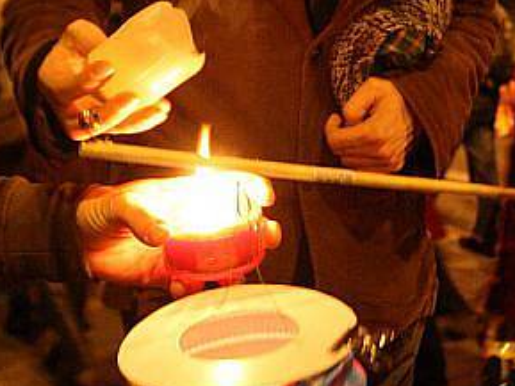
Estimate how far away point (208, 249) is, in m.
1.095
